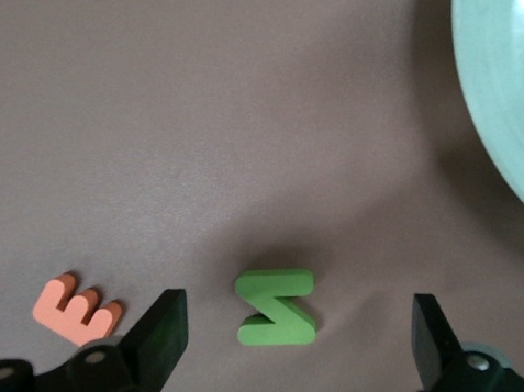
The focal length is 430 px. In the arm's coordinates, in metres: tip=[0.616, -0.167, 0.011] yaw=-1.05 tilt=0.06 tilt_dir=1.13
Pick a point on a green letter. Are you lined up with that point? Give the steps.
Green letter: pixel (282, 324)
Going straight down, the gripper lands at: (302, 304)
Offset right in the picture ≈ -0.008 m
Offset up in the picture ≈ -0.007 m
Picture right, in the arm's axes = (cos(yaw), sin(yaw)) = (cos(-1.05), sin(-1.05)) = (0.498, -0.867)
Picture up, in the arm's axes = (-sin(yaw), cos(yaw)) = (0.867, 0.498)
Move = offset right * picture right + offset up * picture up = -0.008 * (0.498, -0.867) + (-0.007) * (0.867, 0.498) = (-0.010, 0.003) m
New position = tip + move = (0.616, -0.167) + (-0.010, 0.003) = (0.606, -0.164) m
Distance to move = sqrt((-0.010)^2 + 0.003^2) = 0.010 m
Lined up (within 0.02 m)? 0.010 < 0.02, so yes
